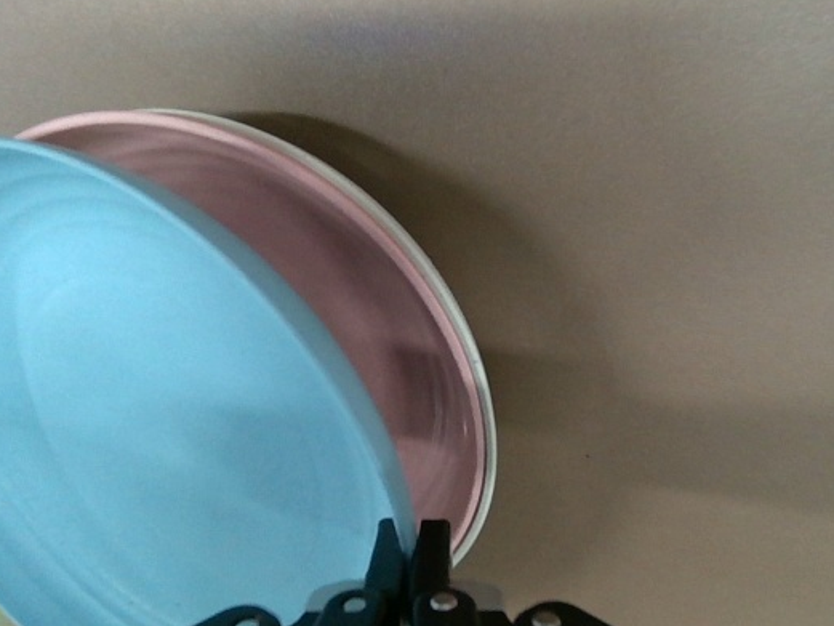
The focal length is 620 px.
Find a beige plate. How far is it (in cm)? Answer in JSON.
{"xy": [485, 417], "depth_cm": 16.6}
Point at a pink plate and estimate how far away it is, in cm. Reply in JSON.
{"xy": [375, 308], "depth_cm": 18.5}
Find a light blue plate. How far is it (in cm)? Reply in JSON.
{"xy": [149, 417], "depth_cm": 17.8}
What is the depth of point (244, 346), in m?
0.155
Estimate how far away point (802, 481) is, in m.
0.190
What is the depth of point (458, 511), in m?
0.187
